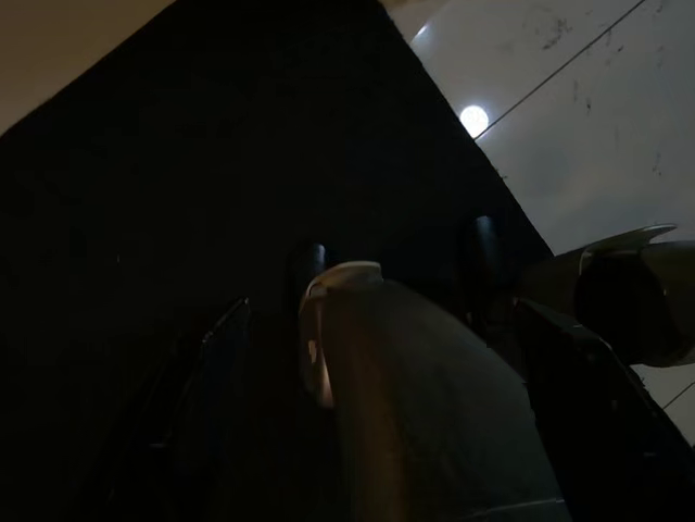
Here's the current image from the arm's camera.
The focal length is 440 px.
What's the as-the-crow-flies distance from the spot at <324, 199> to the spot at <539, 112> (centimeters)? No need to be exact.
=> 34 centimetres
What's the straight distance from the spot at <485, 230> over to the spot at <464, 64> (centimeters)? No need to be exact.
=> 24 centimetres
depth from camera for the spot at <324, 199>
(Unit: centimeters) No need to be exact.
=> 61 centimetres
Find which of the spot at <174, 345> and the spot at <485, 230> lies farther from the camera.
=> the spot at <485, 230>
